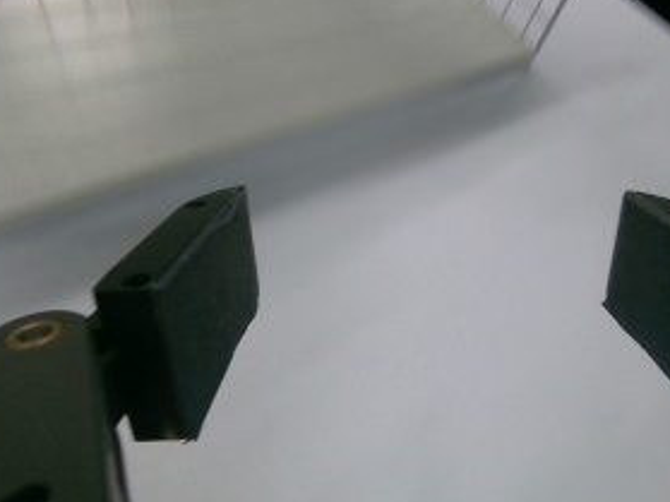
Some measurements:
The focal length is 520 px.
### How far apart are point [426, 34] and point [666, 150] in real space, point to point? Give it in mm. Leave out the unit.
216

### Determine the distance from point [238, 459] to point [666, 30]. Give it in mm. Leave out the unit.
593

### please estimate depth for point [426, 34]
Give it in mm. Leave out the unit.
384

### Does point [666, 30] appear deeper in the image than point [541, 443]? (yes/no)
Yes.

